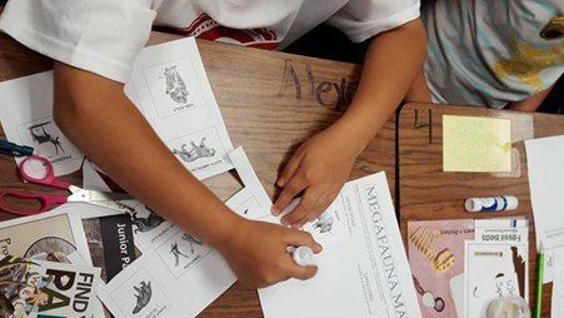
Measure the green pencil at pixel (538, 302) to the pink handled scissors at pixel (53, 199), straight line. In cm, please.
Somewhere around 68.4 cm.

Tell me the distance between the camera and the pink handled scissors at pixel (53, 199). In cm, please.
69.8 cm from the camera.

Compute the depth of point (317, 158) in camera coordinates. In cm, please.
I'd say 76.8 cm.

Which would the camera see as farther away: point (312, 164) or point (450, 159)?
I'd go with point (450, 159).

